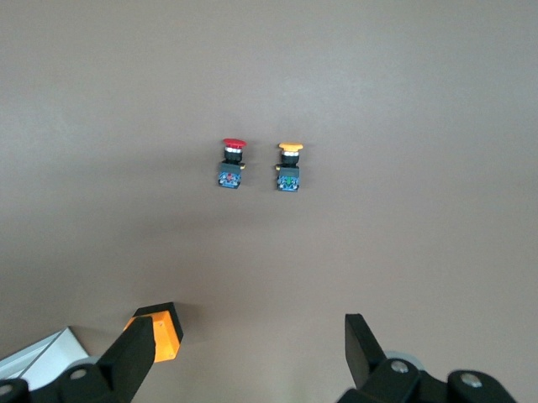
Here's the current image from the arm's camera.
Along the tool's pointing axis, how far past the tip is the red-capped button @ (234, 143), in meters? 0.369 m
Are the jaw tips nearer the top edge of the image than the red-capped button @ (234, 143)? no
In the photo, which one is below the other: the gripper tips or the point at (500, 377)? the point at (500, 377)
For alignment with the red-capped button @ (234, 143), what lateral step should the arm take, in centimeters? left 4.4 cm
